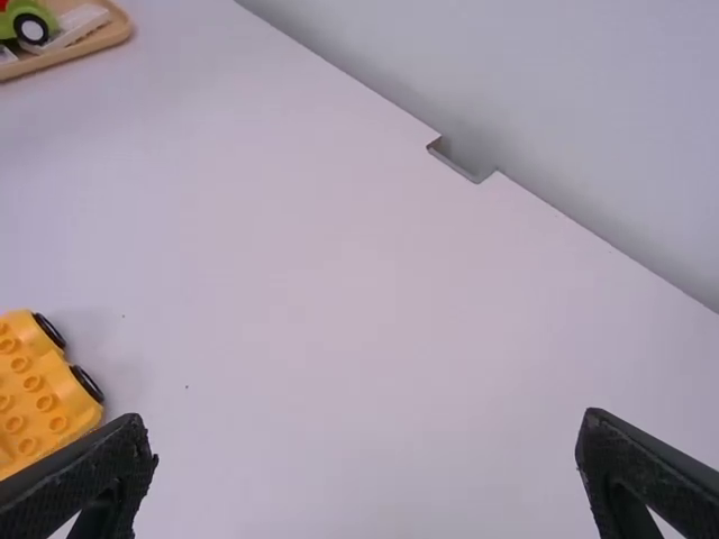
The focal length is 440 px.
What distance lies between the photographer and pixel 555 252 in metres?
0.357

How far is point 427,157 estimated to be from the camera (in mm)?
410

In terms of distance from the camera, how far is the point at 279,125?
1.378ft

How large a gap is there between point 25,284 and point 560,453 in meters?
0.370

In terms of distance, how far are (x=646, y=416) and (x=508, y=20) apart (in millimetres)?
311

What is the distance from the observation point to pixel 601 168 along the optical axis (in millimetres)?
362

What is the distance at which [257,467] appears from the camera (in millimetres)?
248

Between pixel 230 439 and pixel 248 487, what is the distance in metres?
0.029

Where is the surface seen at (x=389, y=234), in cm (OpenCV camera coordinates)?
(2.3, -3.2, 35.4)

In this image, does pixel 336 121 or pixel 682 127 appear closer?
pixel 682 127

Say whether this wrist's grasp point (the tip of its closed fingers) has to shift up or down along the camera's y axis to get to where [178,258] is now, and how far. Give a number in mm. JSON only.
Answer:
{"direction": "up", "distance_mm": 46}

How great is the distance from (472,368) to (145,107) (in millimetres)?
380

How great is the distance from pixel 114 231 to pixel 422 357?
9.80 inches

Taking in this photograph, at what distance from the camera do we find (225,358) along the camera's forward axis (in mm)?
283

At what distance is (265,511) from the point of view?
236 millimetres

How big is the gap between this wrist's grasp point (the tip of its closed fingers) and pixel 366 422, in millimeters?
181

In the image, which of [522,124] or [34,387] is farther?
[522,124]

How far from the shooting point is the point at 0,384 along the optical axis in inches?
9.54

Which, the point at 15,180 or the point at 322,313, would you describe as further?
the point at 15,180

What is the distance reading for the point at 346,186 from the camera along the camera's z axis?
1.246 feet

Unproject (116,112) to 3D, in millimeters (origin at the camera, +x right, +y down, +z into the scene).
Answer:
(-230, -153, 411)

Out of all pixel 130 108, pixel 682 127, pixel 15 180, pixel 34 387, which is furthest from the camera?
pixel 130 108

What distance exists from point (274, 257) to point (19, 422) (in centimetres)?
17.9

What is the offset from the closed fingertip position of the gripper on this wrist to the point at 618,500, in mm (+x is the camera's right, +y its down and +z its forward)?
(48, 7, -13)

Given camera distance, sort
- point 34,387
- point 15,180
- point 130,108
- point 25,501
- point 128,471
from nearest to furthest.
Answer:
point 25,501
point 128,471
point 34,387
point 15,180
point 130,108

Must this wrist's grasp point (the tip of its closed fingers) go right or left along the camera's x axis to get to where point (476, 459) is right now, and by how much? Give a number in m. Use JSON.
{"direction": "right", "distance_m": 0.068}

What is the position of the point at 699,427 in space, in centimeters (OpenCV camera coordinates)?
(21.8, 9.9, 28.1)
